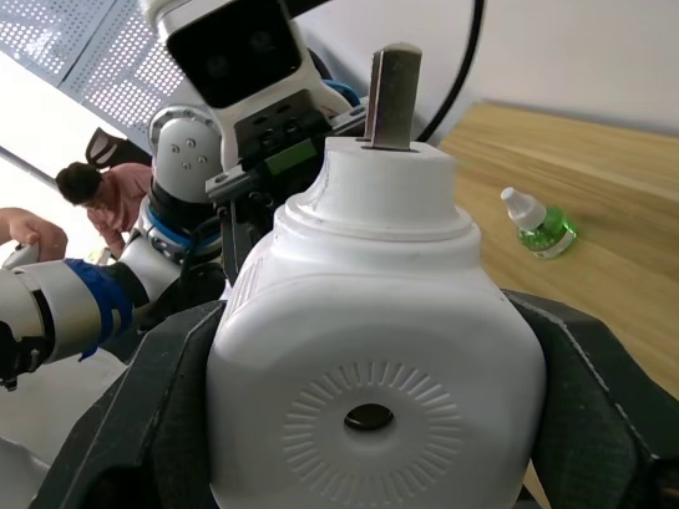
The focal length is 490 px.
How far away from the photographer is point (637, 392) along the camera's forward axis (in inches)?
2.52

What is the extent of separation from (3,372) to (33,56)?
1152mm

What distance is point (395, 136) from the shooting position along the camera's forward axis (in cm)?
8.2

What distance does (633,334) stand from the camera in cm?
34.7

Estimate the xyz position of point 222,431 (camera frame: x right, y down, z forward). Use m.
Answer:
(-0.019, 0.029, 0.078)

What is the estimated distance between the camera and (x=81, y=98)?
1.204 metres

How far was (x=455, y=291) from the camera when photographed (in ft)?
0.240

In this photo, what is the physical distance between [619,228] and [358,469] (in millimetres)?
395

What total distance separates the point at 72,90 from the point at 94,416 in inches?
53.82

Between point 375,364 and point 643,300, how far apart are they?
13.90 inches

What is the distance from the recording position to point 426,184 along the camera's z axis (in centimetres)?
7.6

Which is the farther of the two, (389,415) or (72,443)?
(389,415)

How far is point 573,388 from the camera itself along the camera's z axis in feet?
0.239

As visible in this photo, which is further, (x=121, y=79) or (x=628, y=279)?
(x=121, y=79)

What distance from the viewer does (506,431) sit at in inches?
3.09

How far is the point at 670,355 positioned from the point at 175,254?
344 millimetres

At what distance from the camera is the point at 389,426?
0.266ft

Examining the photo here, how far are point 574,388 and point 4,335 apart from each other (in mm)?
309

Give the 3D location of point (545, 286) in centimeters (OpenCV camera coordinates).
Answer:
(17.9, 2.8, 42.7)

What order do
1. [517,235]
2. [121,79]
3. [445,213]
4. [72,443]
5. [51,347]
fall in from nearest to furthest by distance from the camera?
[72,443]
[445,213]
[51,347]
[517,235]
[121,79]

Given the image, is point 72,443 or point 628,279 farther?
point 628,279

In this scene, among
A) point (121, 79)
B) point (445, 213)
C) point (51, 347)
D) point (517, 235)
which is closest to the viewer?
point (445, 213)

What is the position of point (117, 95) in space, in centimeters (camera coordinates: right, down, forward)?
(-57.2, -41.1, 122.8)
